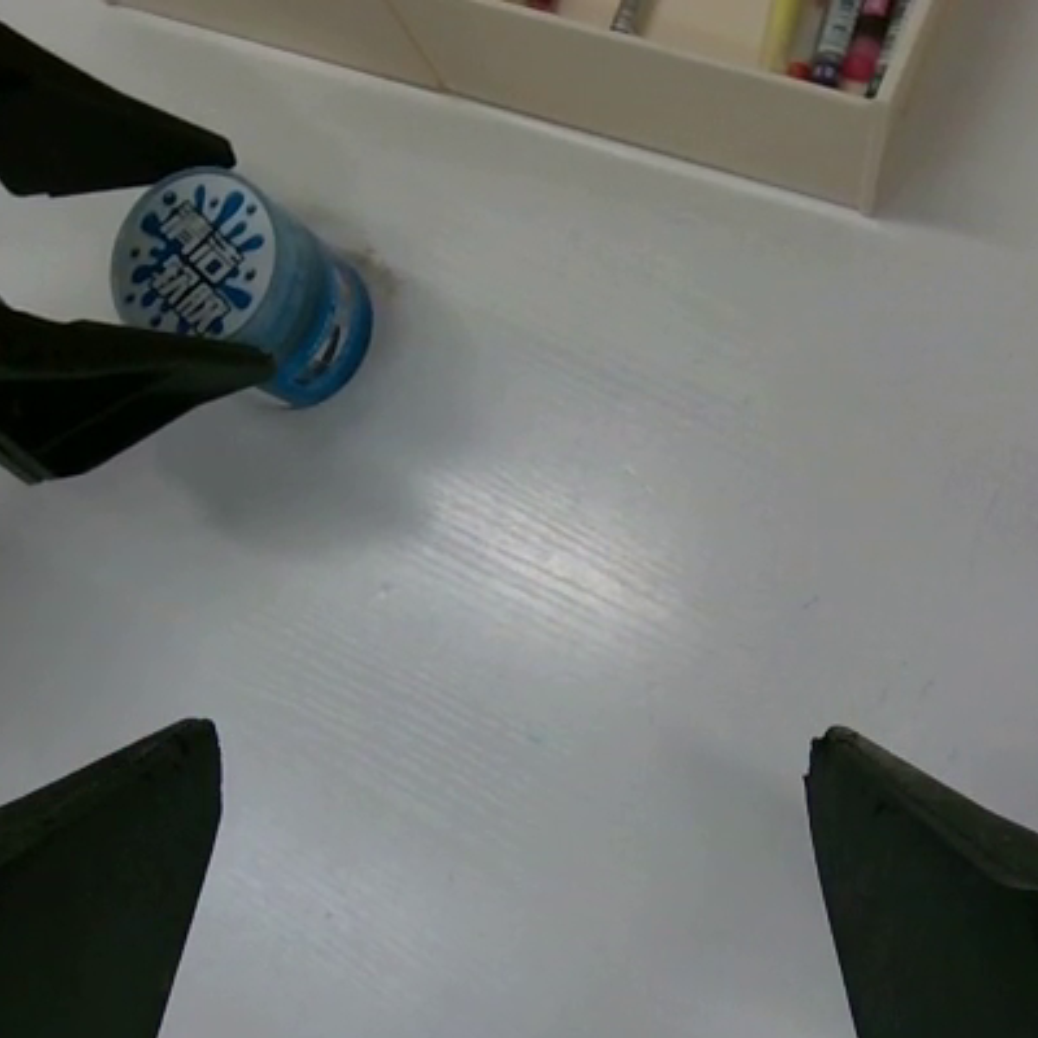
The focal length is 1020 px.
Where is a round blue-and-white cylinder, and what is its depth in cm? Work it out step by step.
Location: (211, 260)
Edge pixels: (126, 220), (367, 341)
Span in pixels = √((367 − 126)² + (341 − 220)²) = 270 px
True span ≈ 8.9 cm
Depth = focal length × true span / span in pixels = 1020 × 8.9 / 270 = 33.6 cm
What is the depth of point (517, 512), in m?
0.370
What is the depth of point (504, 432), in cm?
37.3
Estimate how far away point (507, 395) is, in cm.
37.3
